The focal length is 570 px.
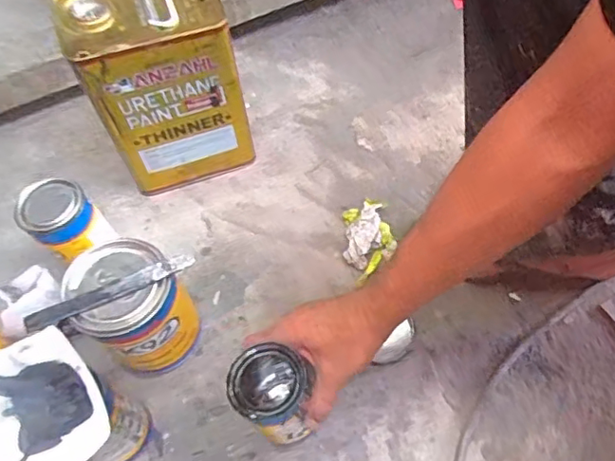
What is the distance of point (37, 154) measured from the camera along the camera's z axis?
0.86 m

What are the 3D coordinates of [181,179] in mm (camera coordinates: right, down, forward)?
(-170, -70, 809)

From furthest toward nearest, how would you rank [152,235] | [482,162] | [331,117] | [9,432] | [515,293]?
[331,117] → [152,235] → [515,293] → [9,432] → [482,162]

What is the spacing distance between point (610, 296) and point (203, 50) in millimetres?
550

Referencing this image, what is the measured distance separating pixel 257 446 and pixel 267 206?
1.016ft

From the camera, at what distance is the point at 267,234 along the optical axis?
2.486ft

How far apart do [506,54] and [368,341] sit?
28.2 centimetres

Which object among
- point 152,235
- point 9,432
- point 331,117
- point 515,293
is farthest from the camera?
point 331,117

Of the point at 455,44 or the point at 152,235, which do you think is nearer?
the point at 152,235

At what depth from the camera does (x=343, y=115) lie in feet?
2.83

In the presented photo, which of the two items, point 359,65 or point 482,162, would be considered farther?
point 359,65

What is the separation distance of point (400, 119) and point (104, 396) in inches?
21.71

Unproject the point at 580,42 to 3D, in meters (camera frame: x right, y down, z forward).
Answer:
(0.158, -0.110, 0.318)

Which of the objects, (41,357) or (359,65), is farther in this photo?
(359,65)

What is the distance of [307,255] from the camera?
74.1 cm

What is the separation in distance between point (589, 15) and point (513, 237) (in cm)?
17.0

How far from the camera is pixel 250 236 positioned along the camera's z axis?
29.83 inches

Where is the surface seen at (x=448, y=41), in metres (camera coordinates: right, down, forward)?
(0.237, -0.318, 0.943)

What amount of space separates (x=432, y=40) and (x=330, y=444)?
0.67 metres

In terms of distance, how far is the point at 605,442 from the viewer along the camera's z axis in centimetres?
58.8

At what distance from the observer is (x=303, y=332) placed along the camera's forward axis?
21.59 inches

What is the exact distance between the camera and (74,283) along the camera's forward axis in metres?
0.60

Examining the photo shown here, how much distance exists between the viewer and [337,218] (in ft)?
2.50
